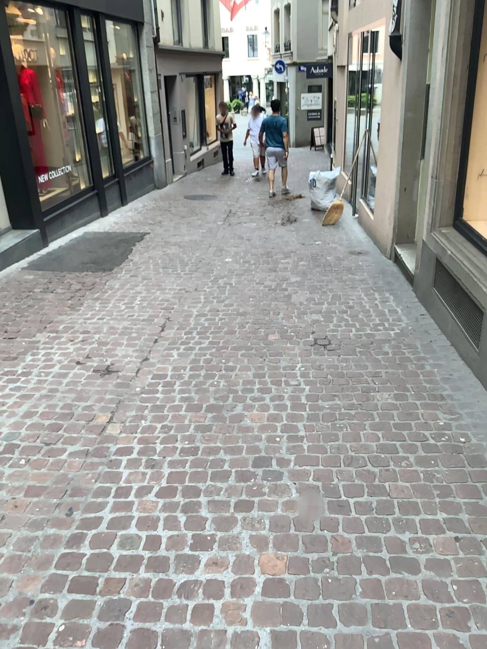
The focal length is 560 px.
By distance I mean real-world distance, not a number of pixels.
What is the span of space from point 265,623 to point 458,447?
133 cm

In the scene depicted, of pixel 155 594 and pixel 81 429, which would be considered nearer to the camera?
pixel 155 594

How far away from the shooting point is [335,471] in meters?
2.58

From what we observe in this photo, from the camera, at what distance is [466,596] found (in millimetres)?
1893

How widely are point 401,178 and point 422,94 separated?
0.74 m

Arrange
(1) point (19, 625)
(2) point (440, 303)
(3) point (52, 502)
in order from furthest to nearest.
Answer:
(2) point (440, 303), (3) point (52, 502), (1) point (19, 625)

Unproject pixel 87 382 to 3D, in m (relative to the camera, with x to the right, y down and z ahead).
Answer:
(-1.00, 0.37, 3.57)

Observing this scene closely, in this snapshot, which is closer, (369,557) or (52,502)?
(369,557)

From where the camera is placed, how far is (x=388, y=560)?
2.06 metres

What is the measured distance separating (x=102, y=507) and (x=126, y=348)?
178 cm

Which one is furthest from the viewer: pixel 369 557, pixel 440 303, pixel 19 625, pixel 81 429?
pixel 440 303

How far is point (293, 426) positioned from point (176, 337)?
1545 mm

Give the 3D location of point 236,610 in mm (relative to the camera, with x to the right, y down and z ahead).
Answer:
(-24, 959, 1894)

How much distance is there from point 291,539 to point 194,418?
1075 mm

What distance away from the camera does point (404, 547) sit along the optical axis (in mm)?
2109

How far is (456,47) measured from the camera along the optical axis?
388 centimetres

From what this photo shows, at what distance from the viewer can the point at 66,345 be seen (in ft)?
13.6

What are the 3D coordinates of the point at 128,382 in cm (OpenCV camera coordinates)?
(-73, 37, 356)

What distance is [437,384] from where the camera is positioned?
3.32m

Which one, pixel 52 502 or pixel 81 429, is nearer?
pixel 52 502

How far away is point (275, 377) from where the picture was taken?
3.55m

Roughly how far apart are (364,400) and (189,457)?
1077 mm

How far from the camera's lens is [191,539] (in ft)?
7.28
